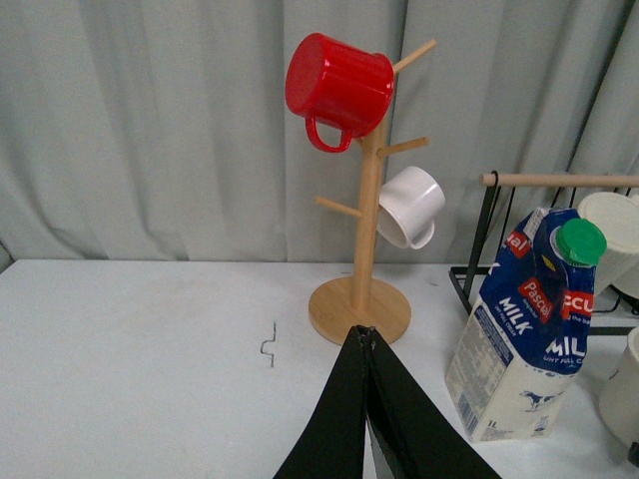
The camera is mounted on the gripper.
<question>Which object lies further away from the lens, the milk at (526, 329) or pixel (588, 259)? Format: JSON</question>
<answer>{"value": "milk at (526, 329)"}</answer>
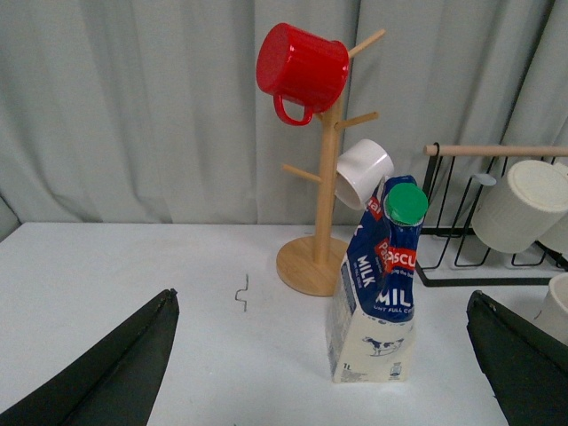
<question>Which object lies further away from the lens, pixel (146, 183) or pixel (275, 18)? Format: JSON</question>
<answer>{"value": "pixel (146, 183)"}</answer>
